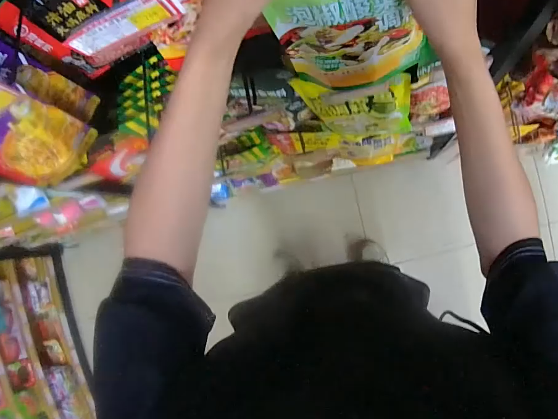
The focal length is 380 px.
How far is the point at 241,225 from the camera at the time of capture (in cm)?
151.2

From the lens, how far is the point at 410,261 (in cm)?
152.5

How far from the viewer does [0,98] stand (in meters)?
0.283

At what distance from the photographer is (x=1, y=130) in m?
0.463

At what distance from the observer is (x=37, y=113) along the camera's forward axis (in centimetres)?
47.1

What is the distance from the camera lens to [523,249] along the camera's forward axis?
1.096ft

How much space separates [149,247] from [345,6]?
0.946 ft

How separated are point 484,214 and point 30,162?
0.652m

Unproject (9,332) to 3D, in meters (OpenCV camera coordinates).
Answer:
(-1.189, 0.526, 1.284)

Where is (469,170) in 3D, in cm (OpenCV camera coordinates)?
(18.8, -3.9, 34.1)

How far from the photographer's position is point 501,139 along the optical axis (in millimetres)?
301

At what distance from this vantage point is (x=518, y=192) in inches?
12.70

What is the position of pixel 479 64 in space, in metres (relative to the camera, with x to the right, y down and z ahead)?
(0.167, -0.123, 0.271)

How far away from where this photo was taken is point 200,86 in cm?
29.1
